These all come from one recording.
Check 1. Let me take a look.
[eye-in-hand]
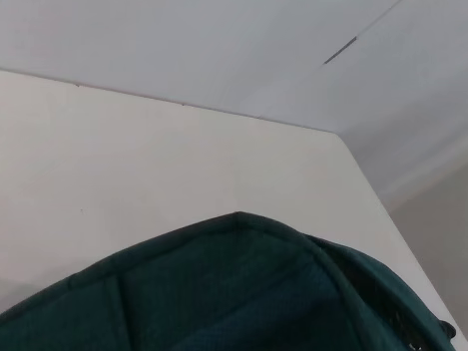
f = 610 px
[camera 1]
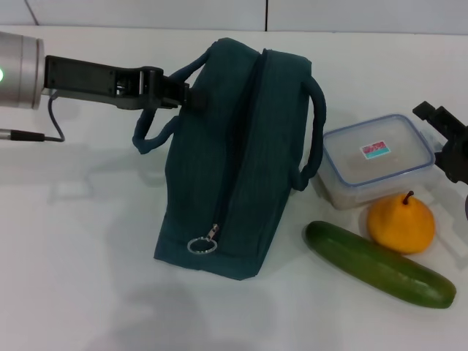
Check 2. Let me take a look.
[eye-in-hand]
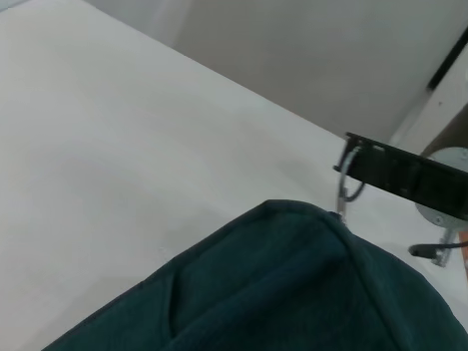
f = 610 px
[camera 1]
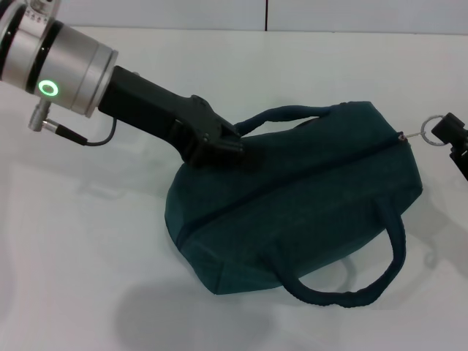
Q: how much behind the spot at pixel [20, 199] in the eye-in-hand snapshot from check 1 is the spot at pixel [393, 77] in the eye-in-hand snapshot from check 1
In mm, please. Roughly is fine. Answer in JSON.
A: {"result_mm": 412}
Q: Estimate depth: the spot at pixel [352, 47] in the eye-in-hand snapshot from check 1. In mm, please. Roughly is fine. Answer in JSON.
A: {"result_mm": 664}
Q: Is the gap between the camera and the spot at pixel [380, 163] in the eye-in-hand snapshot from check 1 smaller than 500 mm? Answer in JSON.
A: {"result": false}
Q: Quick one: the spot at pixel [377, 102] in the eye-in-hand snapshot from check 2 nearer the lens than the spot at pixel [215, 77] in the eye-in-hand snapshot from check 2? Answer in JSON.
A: {"result": false}
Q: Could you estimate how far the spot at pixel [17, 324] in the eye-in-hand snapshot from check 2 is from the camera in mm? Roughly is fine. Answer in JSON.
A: {"result_mm": 382}
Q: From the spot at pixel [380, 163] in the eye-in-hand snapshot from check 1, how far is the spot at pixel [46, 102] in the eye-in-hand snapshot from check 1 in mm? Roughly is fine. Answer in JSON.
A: {"result_mm": 837}
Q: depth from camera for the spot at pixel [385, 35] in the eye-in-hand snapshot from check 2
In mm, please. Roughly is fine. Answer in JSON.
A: {"result_mm": 1612}
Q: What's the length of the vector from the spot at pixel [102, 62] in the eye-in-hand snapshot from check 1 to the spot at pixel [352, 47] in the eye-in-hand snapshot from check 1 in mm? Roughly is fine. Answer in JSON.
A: {"result_mm": 296}
